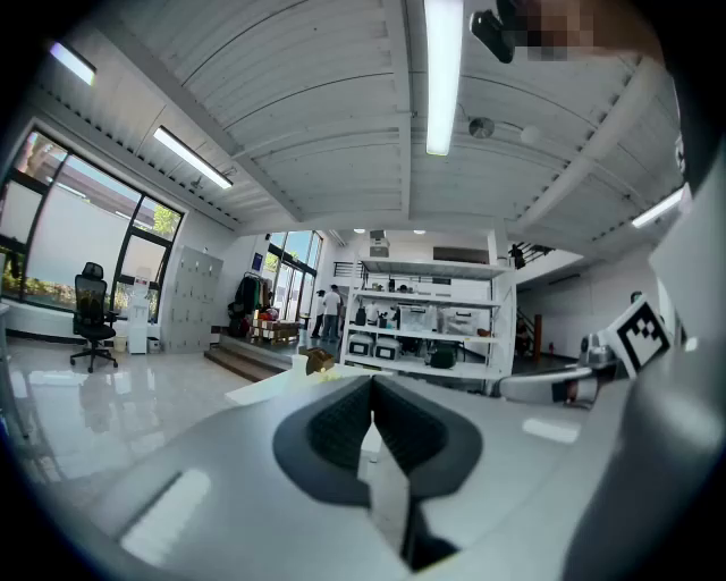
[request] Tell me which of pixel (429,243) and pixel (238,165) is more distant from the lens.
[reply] pixel (429,243)
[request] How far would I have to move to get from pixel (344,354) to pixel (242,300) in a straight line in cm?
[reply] 305 cm
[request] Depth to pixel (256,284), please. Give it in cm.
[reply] 359 cm
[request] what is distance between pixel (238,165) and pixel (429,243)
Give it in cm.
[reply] 645 cm
